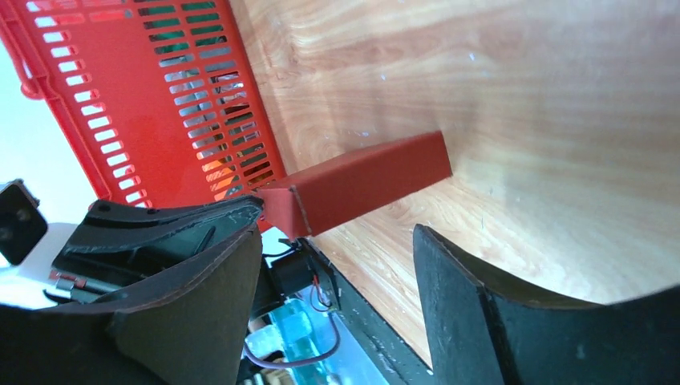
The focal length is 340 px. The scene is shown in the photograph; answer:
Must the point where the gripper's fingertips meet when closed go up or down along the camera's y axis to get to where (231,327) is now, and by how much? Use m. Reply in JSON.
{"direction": "down", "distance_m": 0.024}

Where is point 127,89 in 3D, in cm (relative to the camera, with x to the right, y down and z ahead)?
(-25.0, -12.1, 40.9)

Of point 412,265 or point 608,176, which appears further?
point 412,265

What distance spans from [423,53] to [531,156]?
69mm

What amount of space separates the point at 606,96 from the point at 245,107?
1.479 ft

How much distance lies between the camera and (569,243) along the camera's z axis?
0.129m

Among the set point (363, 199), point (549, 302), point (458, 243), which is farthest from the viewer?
point (458, 243)

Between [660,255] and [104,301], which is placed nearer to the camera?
[104,301]

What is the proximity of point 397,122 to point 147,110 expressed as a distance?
35.2cm

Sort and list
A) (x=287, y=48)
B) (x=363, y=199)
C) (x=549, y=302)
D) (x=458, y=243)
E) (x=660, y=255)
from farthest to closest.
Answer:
(x=287, y=48)
(x=458, y=243)
(x=363, y=199)
(x=660, y=255)
(x=549, y=302)

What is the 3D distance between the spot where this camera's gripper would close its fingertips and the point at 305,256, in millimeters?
420

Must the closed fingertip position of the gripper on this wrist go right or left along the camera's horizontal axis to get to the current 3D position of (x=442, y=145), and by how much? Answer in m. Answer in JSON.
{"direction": "right", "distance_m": 0.059}

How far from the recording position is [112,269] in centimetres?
22.8

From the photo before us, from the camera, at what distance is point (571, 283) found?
0.135m

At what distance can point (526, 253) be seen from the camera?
0.151 metres

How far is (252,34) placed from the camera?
1.359 ft

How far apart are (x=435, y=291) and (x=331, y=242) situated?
336 mm

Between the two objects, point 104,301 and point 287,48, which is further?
point 287,48

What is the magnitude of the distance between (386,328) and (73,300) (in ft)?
0.912

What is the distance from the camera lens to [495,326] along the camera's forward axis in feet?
0.223

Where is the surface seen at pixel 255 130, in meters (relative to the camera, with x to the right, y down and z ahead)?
(-0.116, -0.086, 0.493)

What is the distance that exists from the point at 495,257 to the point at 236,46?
0.428 m

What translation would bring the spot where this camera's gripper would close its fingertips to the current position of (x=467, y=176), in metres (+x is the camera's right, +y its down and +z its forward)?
(0.069, -0.025, 0.017)

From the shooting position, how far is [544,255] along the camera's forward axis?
0.142m

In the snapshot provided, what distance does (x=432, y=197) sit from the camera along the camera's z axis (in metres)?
0.200

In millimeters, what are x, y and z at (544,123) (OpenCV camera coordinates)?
(73, -23, 120)

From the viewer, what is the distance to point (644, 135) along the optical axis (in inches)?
3.73
